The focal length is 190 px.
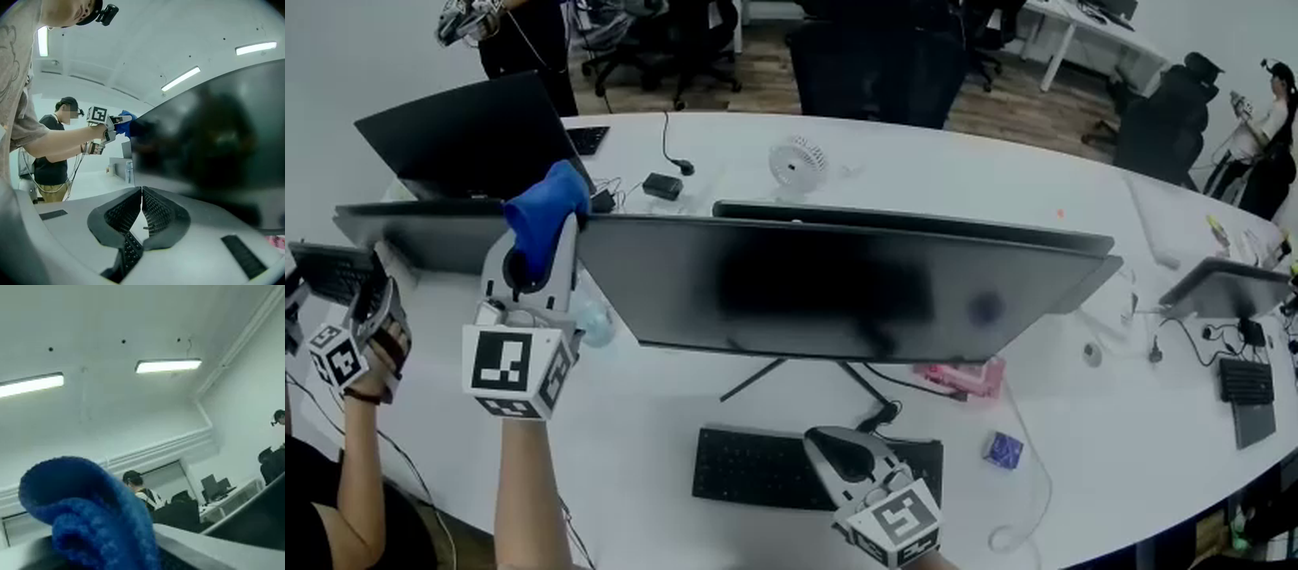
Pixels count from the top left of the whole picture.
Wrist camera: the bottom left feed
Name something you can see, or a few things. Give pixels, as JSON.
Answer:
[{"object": "blue cloth", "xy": [97, 544]}]

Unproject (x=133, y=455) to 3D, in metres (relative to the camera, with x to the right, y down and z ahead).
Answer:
(-0.138, 0.464, 3.228)

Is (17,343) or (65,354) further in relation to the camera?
(65,354)

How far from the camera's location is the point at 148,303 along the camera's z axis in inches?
95.02

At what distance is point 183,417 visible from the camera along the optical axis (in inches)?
164.32

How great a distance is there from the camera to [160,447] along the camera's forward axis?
354.3 centimetres

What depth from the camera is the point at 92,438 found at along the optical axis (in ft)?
10.987

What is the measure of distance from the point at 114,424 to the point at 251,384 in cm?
262.5

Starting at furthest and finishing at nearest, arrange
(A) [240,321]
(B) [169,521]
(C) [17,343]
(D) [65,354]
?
1. (A) [240,321]
2. (D) [65,354]
3. (C) [17,343]
4. (B) [169,521]

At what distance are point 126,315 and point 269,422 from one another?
9.662 feet

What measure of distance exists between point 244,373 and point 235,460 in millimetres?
1789

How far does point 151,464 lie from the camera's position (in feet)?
12.270

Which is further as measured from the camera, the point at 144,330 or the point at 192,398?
the point at 192,398

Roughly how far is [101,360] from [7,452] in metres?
2.148

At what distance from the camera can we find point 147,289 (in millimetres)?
2210

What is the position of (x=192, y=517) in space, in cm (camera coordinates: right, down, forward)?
(28.8, 50.6, 103.9)

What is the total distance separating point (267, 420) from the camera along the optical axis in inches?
127.30

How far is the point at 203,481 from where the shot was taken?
11.889ft
